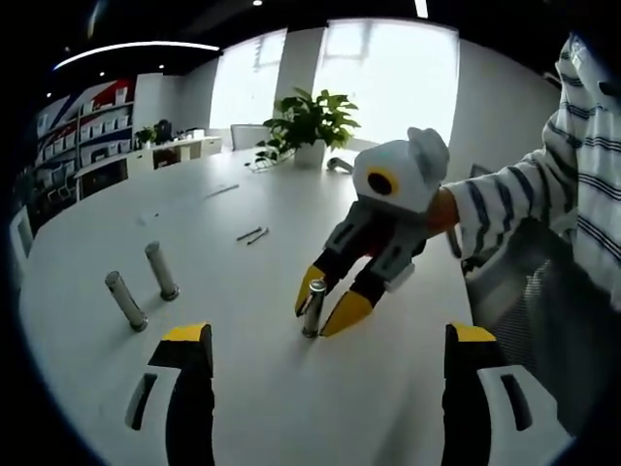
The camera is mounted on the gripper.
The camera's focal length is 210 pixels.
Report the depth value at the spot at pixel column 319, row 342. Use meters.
0.17

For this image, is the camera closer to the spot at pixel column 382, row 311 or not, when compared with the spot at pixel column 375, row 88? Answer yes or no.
yes

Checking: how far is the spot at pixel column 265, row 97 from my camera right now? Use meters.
2.64

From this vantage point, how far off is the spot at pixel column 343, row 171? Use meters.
0.88

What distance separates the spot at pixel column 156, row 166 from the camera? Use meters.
2.64

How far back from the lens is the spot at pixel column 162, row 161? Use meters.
2.67

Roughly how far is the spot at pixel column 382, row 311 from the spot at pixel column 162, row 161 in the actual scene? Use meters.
4.16

